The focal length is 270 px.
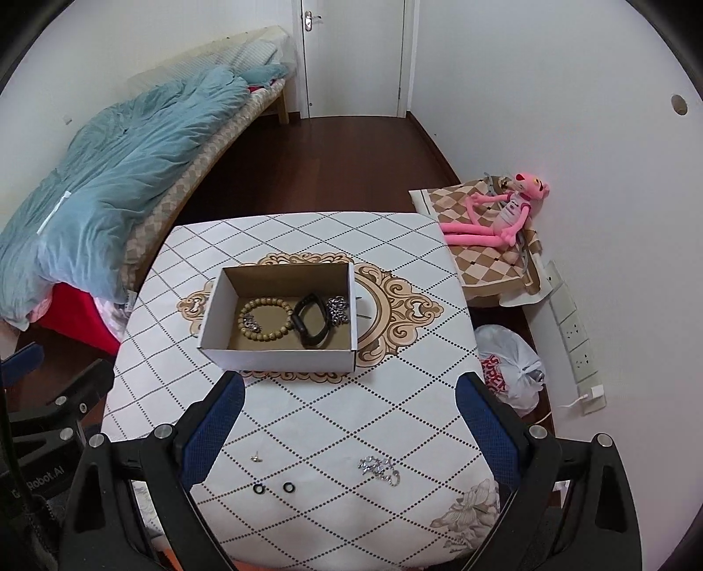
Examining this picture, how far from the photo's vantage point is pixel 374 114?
2.014 meters

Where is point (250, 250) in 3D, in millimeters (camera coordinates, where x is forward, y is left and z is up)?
(451, 174, 84)

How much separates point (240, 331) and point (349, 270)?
17.6cm

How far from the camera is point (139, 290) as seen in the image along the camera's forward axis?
0.519 metres

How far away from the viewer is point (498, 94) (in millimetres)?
703

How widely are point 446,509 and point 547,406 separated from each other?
0.629 m

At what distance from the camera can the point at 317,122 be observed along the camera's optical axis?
1952 millimetres

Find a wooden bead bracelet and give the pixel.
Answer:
(264, 319)

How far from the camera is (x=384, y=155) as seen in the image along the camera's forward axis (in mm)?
1552

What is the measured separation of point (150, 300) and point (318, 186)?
1136 mm

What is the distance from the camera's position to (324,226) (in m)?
0.483

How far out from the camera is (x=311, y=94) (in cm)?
182.6

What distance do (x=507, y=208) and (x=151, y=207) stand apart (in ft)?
3.338

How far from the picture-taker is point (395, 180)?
137.2cm

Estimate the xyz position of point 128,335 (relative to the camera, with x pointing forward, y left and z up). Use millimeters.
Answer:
(349, 380, -64)

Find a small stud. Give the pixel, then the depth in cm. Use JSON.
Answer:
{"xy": [256, 458], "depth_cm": 26.6}

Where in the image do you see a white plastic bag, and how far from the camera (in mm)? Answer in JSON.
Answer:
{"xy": [510, 371], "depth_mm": 582}

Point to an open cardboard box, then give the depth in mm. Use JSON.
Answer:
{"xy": [281, 356], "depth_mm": 282}

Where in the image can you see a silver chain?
(337, 308)

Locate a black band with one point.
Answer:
[312, 323]

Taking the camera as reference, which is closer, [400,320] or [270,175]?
[400,320]

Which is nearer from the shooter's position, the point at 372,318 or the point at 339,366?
the point at 339,366

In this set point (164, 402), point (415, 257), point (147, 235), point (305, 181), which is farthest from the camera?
point (305, 181)
